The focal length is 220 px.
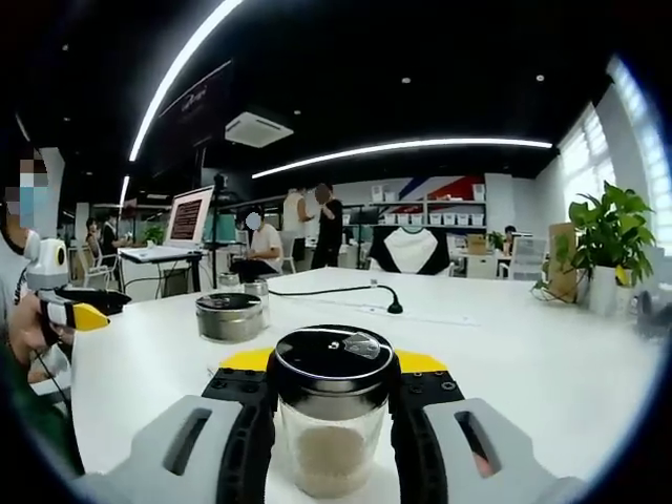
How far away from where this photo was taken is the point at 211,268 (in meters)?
1.827

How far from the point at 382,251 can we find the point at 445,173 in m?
4.060

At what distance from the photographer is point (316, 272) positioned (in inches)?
42.25

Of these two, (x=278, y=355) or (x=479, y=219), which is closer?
(x=278, y=355)

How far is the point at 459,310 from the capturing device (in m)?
0.470

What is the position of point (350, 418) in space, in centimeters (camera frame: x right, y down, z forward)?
(0.7, 6.9, 7.3)

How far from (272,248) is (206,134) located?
1801 mm

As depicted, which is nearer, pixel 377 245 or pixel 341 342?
pixel 341 342

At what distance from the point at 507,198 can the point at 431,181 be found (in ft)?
5.905

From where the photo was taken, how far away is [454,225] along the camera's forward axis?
13.548 ft

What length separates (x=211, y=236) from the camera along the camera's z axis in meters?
1.761

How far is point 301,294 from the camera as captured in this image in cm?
60.3

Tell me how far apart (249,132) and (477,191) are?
4.405 metres

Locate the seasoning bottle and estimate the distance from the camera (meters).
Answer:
(333, 415), 0.071 meters

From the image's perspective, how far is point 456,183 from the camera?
412.9 centimetres

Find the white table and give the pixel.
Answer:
(546, 357)

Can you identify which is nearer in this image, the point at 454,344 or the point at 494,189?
the point at 454,344

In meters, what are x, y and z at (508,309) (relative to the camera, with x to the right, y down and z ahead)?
(0.452, 0.149, 0.429)

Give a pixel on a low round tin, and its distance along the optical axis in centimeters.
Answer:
[228, 315], 13.1 centimeters

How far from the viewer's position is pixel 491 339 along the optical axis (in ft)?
0.962
